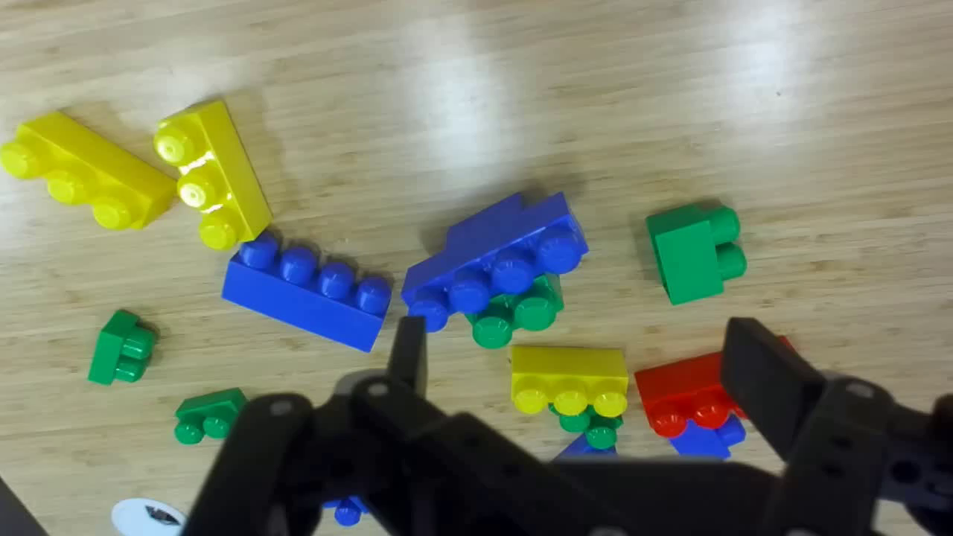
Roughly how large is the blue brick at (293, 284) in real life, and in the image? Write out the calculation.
Actual span ≈ 12.6 cm
Edges: (230, 259), (382, 320)
Apparent span = √((382 − 230)² + (320 − 259)²) = 164 px
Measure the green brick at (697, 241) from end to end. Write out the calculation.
Actual span ≈ 7.0 cm
Edges: (688, 205), (711, 296)
Apparent span = √((711 − 688)² + (296 − 205)²) = 94 px
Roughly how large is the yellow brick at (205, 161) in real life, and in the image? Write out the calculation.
Actual span ≈ 9.4 cm
Edges: (183, 111), (240, 240)
Apparent span = √((240 − 183)² + (240 − 111)²) = 141 px
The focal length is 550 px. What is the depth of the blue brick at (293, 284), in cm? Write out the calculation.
Depth = focal length × actual span / apparent span = 550 × 12.6 / 164 = 42.3 cm
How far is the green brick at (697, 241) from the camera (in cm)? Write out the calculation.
Depth = focal length × actual span / apparent span = 550 × 7.0 / 94 = 41.0 cm
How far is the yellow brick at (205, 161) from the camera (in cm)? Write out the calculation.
Depth = focal length × actual span / apparent span = 550 × 9.4 / 141 = 36.7 cm
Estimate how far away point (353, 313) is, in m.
0.437
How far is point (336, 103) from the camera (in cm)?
38.5
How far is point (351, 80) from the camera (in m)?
0.377
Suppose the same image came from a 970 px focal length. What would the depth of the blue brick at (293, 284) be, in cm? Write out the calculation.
Depth = focal length × actual span / apparent span = 970 × 12.6 / 164 = 74.5 cm
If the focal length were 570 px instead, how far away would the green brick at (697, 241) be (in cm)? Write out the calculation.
Depth = focal length × actual span / apparent span = 570 × 7.0 / 94 = 42.4 cm
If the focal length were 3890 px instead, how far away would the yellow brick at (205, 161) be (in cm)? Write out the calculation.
Depth = focal length × actual span / apparent span = 3890 × 9.4 / 141 = 259.3 cm
